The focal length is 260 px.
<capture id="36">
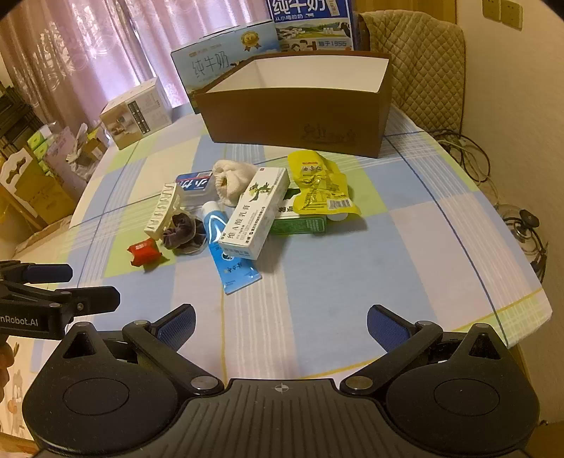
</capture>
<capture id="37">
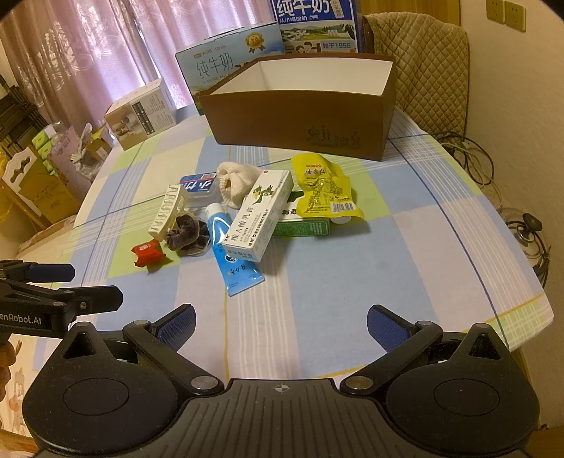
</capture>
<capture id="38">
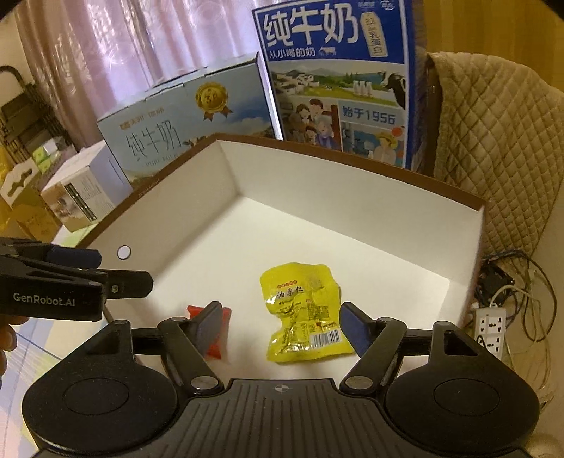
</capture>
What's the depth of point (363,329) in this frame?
9.9 cm
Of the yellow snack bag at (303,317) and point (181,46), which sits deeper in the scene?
point (181,46)
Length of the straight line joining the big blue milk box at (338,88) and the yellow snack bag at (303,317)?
28.8 cm
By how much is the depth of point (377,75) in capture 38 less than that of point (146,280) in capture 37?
8.8 cm
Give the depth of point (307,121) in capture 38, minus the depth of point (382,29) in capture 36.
-17.2 cm
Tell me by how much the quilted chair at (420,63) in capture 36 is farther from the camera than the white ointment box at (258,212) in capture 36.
34.3 cm
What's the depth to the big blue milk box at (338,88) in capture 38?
30.2 cm
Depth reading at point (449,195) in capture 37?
32.3 cm
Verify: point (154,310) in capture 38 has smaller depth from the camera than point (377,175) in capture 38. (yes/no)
no
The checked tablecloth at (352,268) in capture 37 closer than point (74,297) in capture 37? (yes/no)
no
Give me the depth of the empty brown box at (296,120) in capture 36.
39.7 cm
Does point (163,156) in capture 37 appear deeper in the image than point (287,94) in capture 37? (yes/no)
yes
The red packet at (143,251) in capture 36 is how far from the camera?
33.8 cm
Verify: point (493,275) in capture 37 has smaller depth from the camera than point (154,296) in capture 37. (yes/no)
yes
